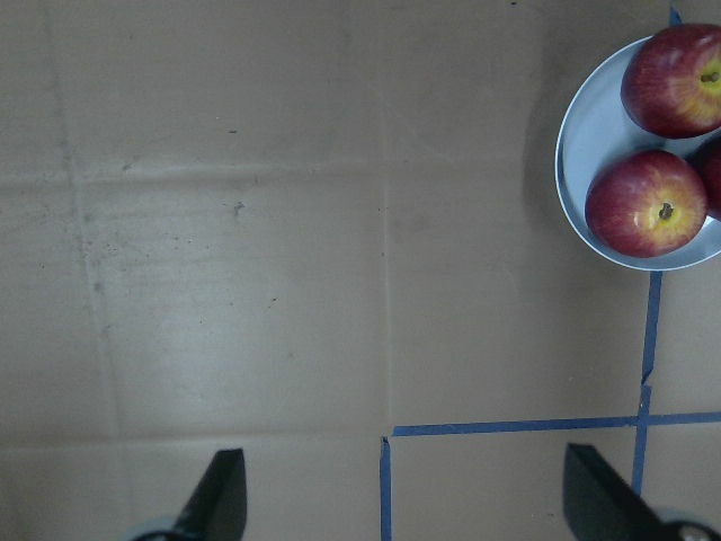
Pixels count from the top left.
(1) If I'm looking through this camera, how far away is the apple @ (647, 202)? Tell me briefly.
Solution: From the viewpoint of this photo, the apple @ (647, 202) is 36.5 cm away.
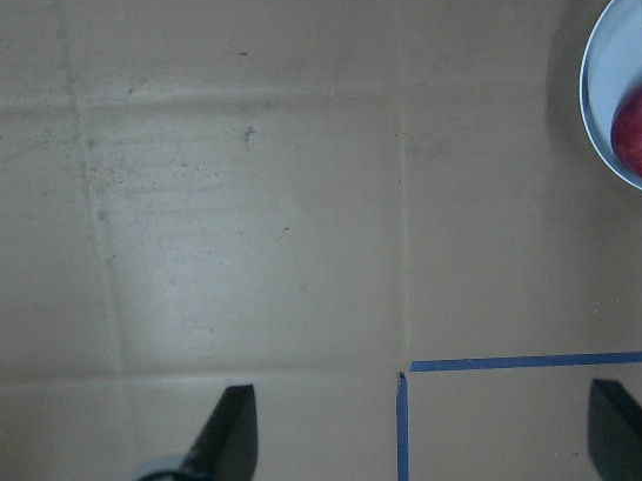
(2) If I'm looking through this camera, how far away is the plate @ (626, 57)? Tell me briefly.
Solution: From the viewpoint of this photo, the plate @ (626, 57) is 41.7 cm away.
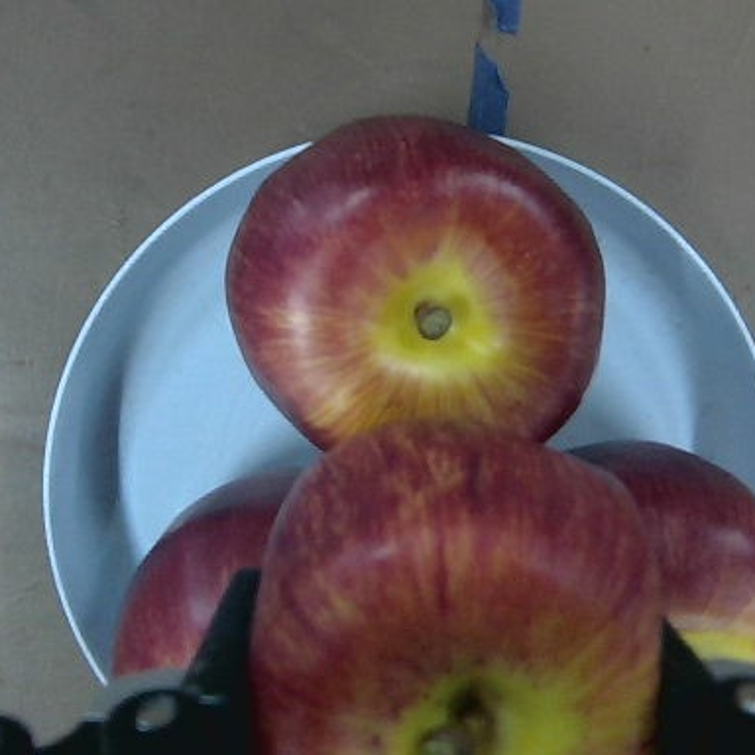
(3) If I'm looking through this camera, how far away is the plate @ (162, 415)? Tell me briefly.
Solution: From the viewpoint of this photo, the plate @ (162, 415) is 23.9 cm away.
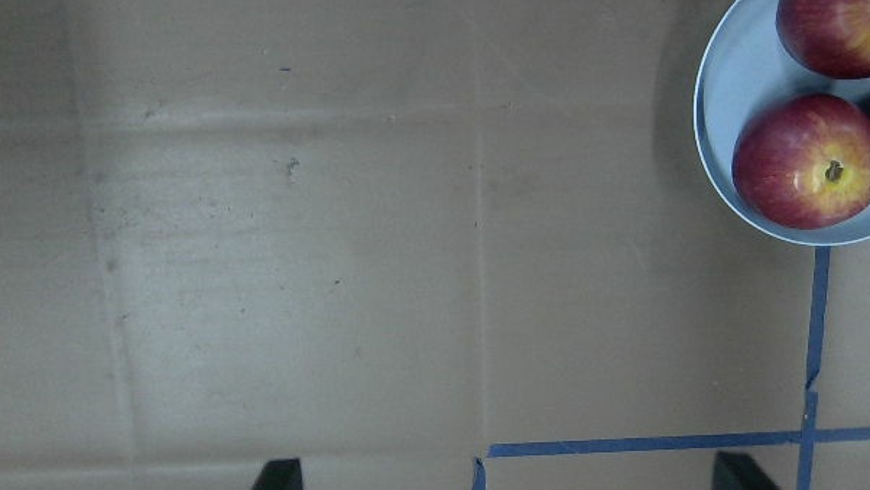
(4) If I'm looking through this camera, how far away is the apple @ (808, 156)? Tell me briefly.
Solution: From the viewpoint of this photo, the apple @ (808, 156) is 37.0 cm away.
